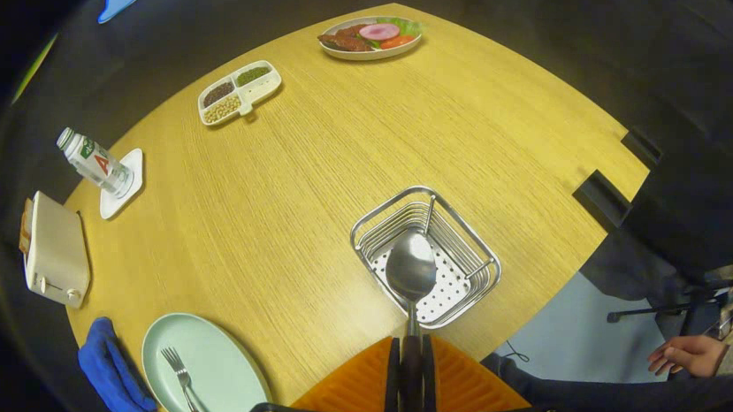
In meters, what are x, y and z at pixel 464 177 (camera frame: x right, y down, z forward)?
(0.116, -0.041, 0.326)

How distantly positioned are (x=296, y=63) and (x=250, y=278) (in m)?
0.47

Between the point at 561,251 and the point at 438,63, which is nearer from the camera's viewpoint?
the point at 561,251

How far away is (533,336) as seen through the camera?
0.96 m

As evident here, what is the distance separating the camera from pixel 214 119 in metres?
0.42

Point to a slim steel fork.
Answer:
(186, 386)

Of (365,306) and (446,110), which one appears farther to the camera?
(446,110)

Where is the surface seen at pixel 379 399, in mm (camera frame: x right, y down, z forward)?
(1, 80, 80)

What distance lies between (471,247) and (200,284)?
1.073 ft

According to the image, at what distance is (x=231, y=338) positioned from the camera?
245mm

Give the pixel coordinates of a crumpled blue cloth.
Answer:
[111,376]

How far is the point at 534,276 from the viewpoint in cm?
25.2

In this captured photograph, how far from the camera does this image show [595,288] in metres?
0.99

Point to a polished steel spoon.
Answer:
(410, 268)

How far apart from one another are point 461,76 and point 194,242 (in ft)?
1.68

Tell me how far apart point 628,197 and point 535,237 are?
0.609ft

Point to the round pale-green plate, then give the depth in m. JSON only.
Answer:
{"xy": [223, 367], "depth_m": 0.239}

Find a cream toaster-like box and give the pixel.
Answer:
(57, 249)

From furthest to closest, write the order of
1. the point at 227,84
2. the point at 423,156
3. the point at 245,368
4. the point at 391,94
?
the point at 227,84 → the point at 391,94 → the point at 423,156 → the point at 245,368

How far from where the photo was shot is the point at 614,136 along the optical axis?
1.083 feet

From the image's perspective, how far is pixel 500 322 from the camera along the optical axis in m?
0.23

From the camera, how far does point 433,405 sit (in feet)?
0.24

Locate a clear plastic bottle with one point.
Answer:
(96, 163)
